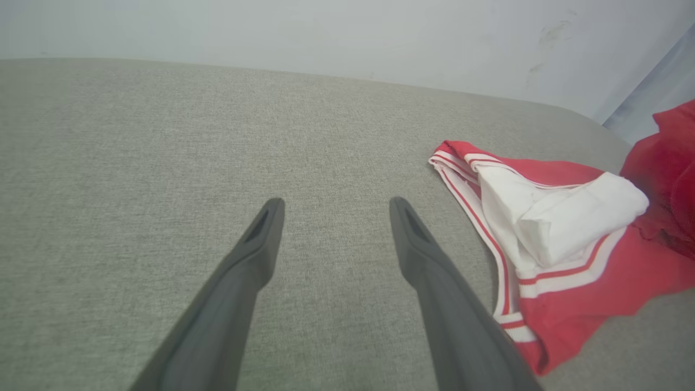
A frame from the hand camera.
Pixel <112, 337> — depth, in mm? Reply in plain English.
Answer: The camera is separated from pixel <112, 337> by 117 millimetres.
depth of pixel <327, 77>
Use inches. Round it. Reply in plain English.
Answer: The distance from the camera to pixel <327, 77> is 15 inches.
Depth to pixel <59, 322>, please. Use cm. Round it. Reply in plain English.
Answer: Pixel <59, 322> sits 12 centimetres from the camera.
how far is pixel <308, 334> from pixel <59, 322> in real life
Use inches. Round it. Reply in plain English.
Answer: The vector from pixel <59, 322> to pixel <308, 334> has a length of 5 inches.
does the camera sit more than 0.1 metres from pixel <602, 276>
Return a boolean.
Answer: True
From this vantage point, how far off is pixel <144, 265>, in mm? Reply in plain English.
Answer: Relative to the camera, pixel <144, 265> sits at a depth of 140 millimetres.
